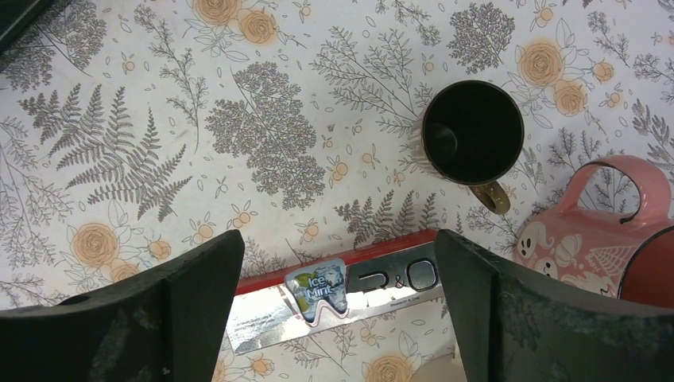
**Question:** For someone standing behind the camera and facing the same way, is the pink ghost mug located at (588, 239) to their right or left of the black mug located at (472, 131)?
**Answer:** Right.

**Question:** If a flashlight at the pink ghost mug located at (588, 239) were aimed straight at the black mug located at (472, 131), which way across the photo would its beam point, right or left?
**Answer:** Left.

